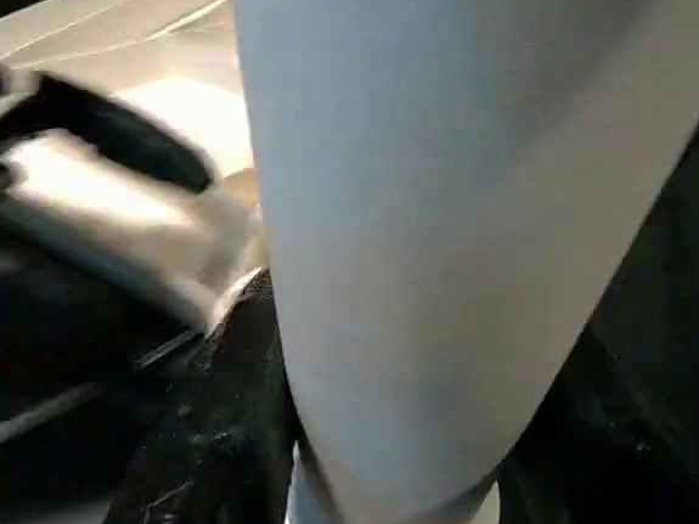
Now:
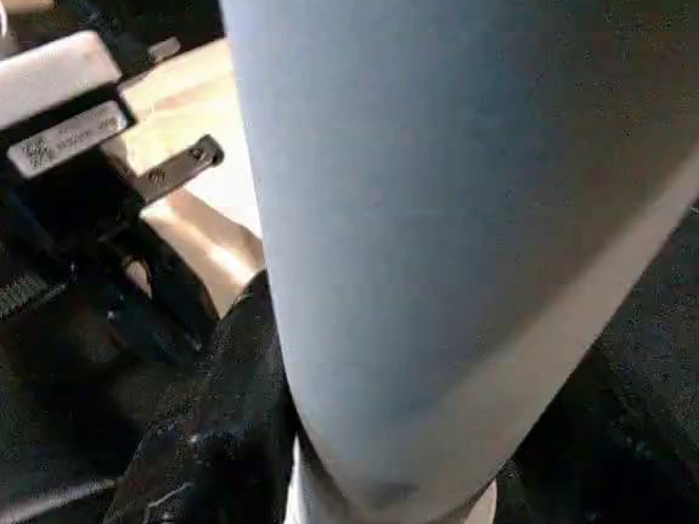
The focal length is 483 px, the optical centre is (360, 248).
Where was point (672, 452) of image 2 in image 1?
on the gripper
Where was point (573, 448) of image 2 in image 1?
on the gripper
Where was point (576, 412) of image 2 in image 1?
on the gripper
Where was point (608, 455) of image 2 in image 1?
on the gripper
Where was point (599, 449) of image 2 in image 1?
on the gripper
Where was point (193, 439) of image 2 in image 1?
on the gripper
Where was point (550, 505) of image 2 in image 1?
on the gripper
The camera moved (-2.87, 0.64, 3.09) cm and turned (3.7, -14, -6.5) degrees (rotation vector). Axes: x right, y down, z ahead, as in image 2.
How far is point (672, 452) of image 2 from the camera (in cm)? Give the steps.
In image 1: it moves with the camera, so can't triangulate
Depth by eye ~ 6.3 cm
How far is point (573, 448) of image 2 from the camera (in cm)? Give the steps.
In image 1: it moves with the camera, so can't triangulate
Depth by eye ~ 7.3 cm
